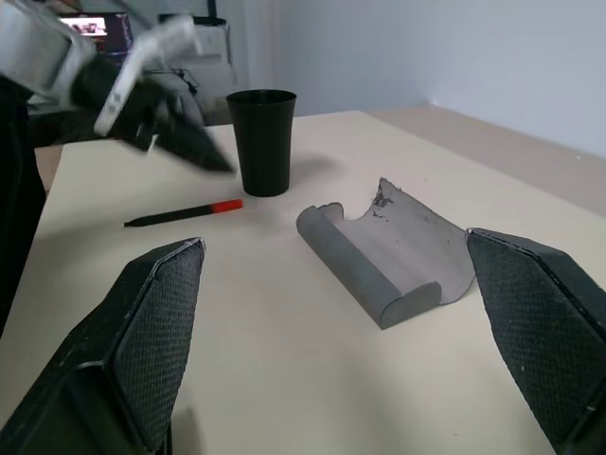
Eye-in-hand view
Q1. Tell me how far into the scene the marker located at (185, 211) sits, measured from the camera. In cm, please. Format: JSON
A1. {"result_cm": 42.1}

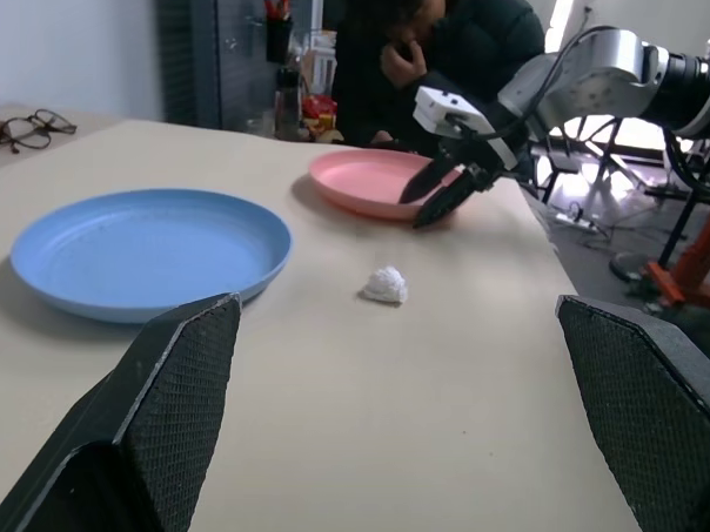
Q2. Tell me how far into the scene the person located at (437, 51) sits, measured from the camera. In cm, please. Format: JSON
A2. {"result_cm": 97.9}

